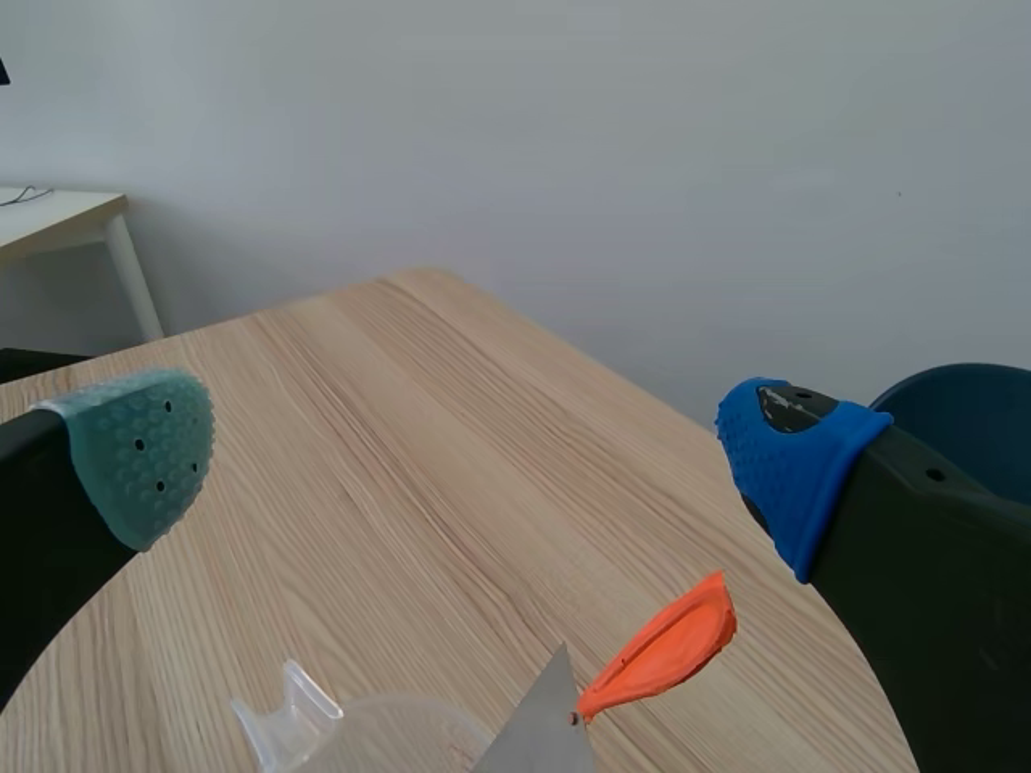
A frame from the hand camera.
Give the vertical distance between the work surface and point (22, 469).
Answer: Around 10.3 inches.
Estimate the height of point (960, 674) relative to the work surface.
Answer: Around 9.7 inches.
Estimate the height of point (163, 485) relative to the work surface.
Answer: Around 9.7 inches.
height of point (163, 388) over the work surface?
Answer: Around 10.2 inches.
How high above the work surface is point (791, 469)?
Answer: Around 9.7 inches.
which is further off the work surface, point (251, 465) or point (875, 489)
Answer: Point (875, 489).
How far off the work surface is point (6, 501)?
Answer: Around 10.2 inches.
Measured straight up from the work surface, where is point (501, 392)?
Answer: Around 0.0 inches.
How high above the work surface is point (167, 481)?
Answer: Around 9.7 inches.
